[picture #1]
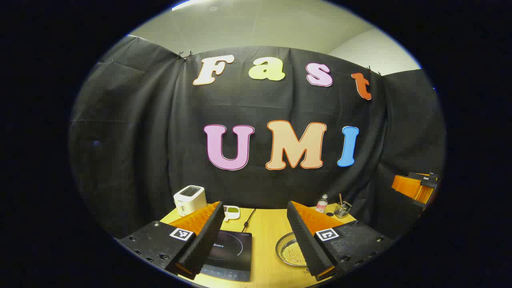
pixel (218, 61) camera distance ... 65.5 cm
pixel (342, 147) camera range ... 67.9 cm
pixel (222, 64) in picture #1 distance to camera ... 65.5 cm
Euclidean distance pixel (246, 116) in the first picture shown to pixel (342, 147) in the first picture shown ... 62.6 cm
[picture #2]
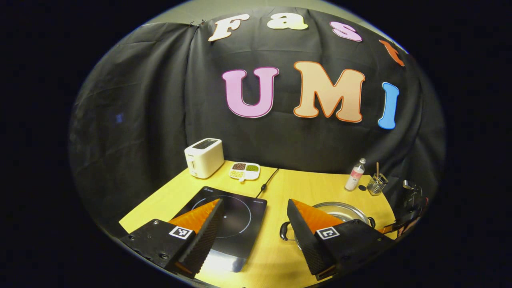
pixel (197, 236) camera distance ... 6.4 cm
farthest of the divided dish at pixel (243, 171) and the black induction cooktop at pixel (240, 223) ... the divided dish
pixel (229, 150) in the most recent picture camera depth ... 73.0 cm
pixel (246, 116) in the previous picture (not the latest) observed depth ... 67.1 cm
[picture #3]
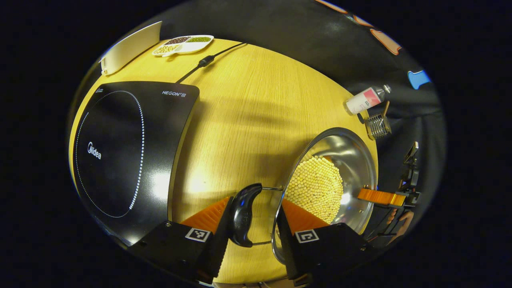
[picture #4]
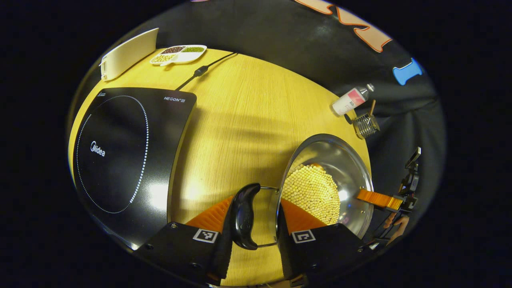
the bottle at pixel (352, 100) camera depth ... 28.5 cm
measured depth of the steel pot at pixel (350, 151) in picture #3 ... 19.4 cm
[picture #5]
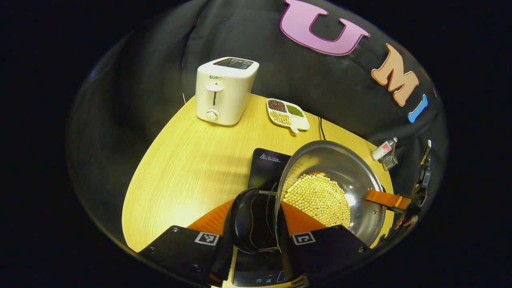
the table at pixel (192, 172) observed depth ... 22.8 cm
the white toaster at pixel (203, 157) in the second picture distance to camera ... 53.7 cm
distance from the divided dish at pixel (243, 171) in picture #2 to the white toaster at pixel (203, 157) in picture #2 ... 22.0 cm
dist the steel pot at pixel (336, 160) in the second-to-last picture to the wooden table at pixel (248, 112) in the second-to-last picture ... 20.5 cm
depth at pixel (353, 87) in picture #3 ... 34.5 cm
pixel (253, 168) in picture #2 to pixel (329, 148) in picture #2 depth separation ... 9.9 cm
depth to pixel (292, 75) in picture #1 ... 65.4 cm
